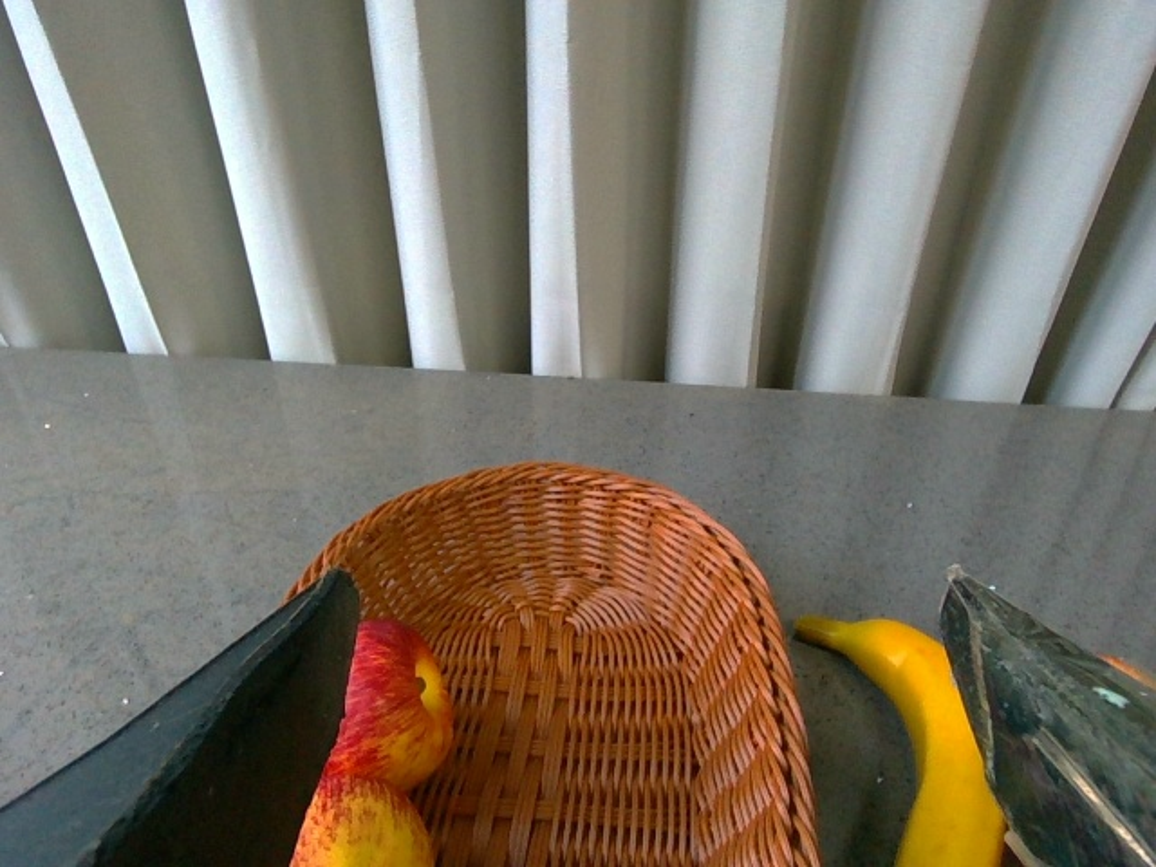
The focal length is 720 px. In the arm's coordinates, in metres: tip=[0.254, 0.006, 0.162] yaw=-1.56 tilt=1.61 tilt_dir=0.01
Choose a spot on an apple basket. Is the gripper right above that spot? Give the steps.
Apple basket: at (600, 622)
Going straight down, the gripper lands: below the image
Error right in the image ≈ 0.010 m
Error up in the image ≈ 0.230 m
Image right, in the arm's axes = (cos(yaw), sin(yaw)) = (cos(-1.56), sin(-1.56)) = (0.011, -1.000)
Image up, in the arm's axes = (-sin(yaw), cos(yaw)) = (1.000, 0.011)
Move = error right × image right + error up × image up = 0.010 × (0.011, -1.000) + 0.230 × (1.000, 0.011) = (0.230, -0.007) m
New position = tip + move = (0.254, 0.006) + (0.230, -0.007) = (0.484, -0.001) m
Distance to move = √(0.230² + (-0.007)²) = 0.230 m
Lined up (within 0.02 m)? 0.230 ≥ 0.02, so no
